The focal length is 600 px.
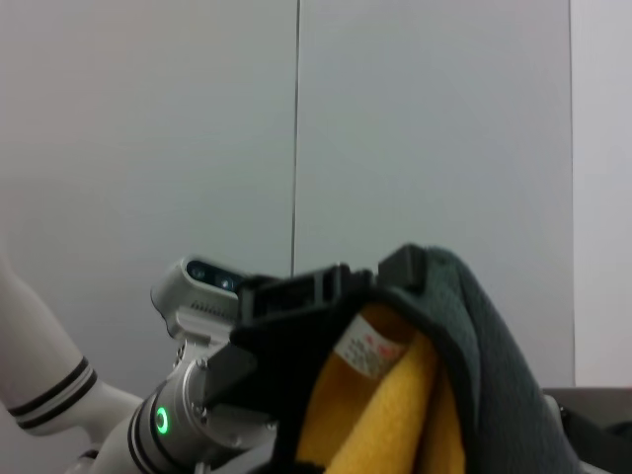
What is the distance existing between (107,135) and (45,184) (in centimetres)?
8.6

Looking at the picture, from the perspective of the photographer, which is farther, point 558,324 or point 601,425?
point 558,324

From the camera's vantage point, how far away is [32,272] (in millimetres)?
660

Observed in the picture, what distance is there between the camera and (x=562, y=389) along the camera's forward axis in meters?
0.49

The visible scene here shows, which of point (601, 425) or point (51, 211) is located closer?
point (601, 425)

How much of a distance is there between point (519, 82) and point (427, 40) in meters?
0.14

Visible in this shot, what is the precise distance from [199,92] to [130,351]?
12.33 inches

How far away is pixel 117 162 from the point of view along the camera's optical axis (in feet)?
2.27

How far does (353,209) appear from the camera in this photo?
0.75 metres

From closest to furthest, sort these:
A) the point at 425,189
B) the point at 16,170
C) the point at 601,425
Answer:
the point at 601,425, the point at 16,170, the point at 425,189

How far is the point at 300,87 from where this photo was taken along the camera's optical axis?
29.59 inches

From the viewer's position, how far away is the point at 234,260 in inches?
27.93

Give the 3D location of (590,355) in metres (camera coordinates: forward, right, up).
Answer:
(0.780, 0.346, -0.151)

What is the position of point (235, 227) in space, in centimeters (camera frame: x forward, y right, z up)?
(71.5, -10.4, 1.3)

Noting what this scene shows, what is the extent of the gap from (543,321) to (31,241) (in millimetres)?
636

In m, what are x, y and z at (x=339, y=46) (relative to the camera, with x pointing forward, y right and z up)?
(0.768, 0.021, 0.246)

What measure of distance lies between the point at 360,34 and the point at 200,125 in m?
0.24

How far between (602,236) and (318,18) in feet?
1.50

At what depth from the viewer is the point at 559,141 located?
82.9 cm

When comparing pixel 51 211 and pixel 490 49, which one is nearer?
pixel 51 211

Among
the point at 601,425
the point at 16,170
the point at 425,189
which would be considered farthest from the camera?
the point at 425,189

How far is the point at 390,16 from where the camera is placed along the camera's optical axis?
787 millimetres

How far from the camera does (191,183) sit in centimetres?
70.9
